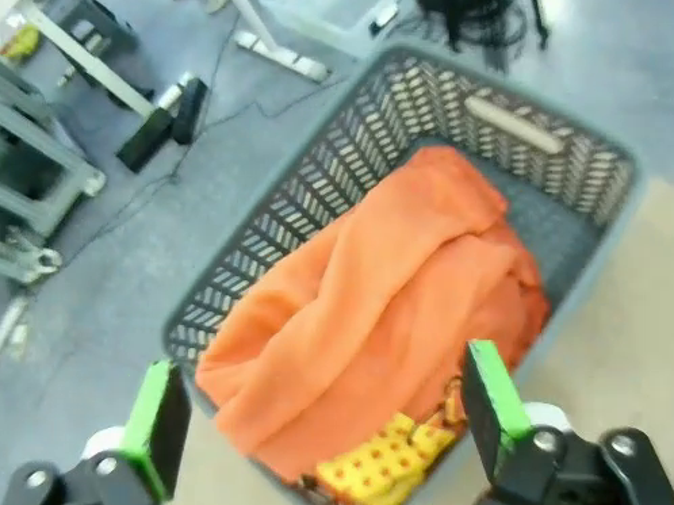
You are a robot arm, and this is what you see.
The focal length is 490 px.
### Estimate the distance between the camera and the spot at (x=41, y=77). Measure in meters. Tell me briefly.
It's roughly 2.59 metres from the lens.

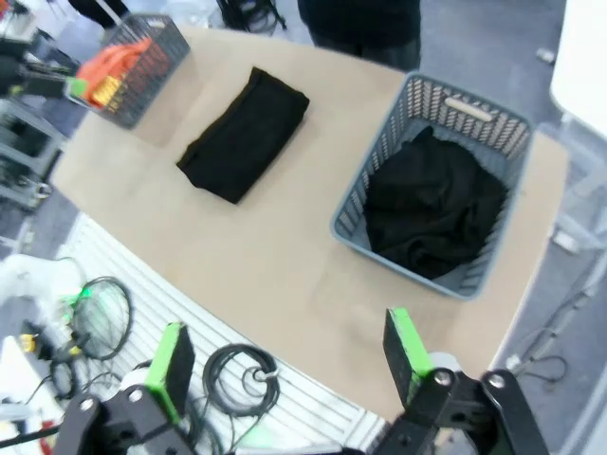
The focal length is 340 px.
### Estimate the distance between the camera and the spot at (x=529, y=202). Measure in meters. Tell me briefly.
It's roughly 0.52 metres from the lens.

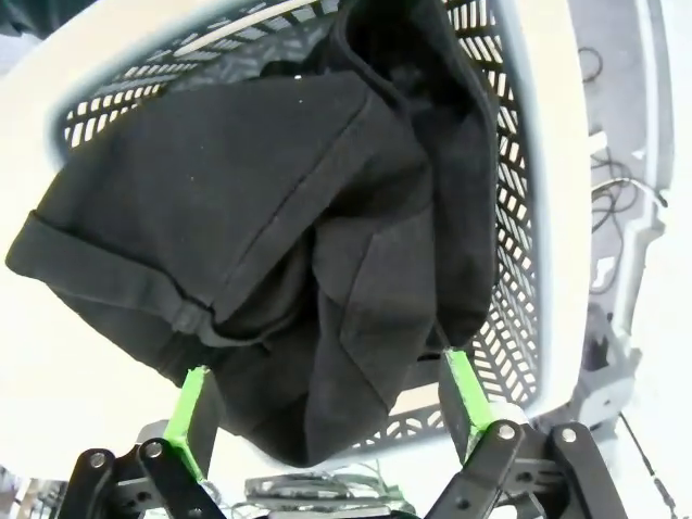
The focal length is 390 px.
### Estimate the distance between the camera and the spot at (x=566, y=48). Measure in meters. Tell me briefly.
It's roughly 0.24 metres from the lens.

